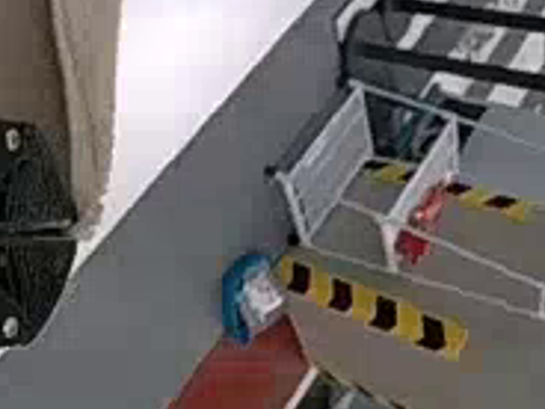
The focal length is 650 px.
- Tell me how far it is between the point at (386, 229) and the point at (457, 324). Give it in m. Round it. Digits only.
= 0.4
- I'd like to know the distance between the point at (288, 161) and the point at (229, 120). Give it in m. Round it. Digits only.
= 0.4
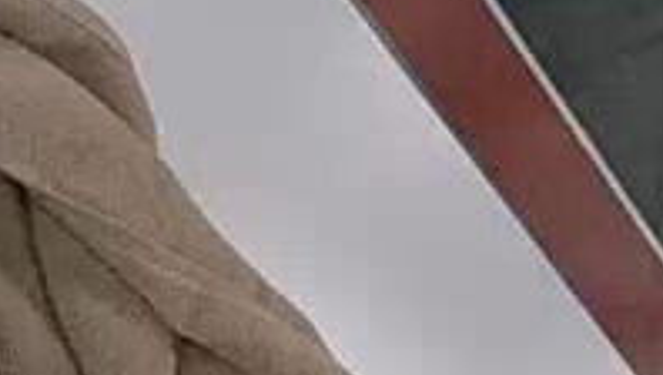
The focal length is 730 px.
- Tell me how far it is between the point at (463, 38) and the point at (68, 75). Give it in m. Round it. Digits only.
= 2.6
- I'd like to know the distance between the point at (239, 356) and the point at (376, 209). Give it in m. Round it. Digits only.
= 0.2
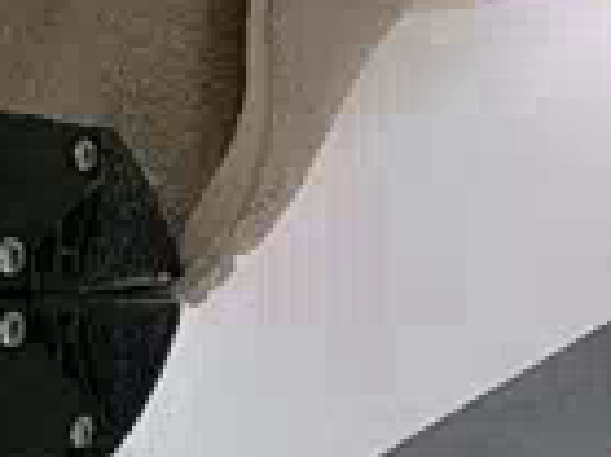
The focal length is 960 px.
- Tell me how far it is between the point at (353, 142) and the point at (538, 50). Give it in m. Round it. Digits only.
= 0.1
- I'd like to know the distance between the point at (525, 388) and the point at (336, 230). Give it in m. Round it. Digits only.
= 1.6
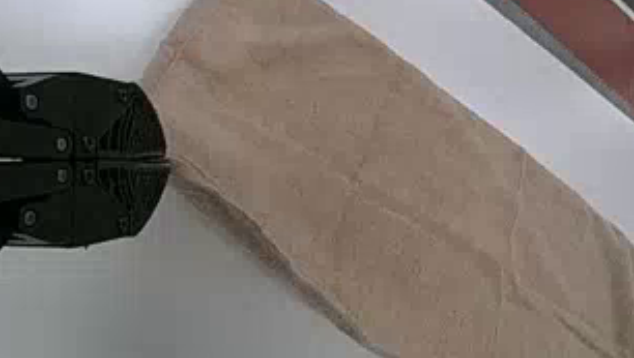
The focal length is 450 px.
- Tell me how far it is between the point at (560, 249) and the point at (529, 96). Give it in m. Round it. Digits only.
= 0.2
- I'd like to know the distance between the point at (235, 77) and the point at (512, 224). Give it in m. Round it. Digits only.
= 0.3
